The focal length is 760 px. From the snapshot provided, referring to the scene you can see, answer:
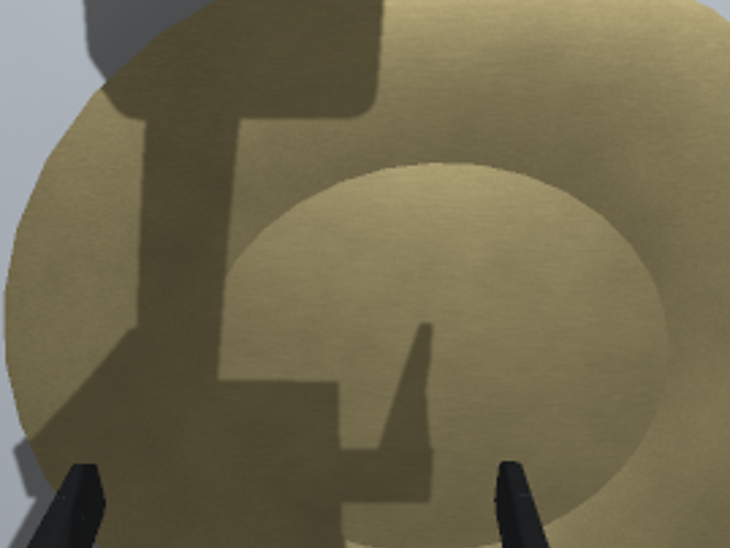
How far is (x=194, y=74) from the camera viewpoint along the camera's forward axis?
0.568ft

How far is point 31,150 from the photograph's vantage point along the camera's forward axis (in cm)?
19.5

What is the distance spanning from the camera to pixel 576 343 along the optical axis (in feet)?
0.701

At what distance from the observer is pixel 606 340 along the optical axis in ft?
0.699

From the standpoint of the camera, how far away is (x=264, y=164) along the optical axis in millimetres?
187

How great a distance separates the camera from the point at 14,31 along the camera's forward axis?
0.183 metres
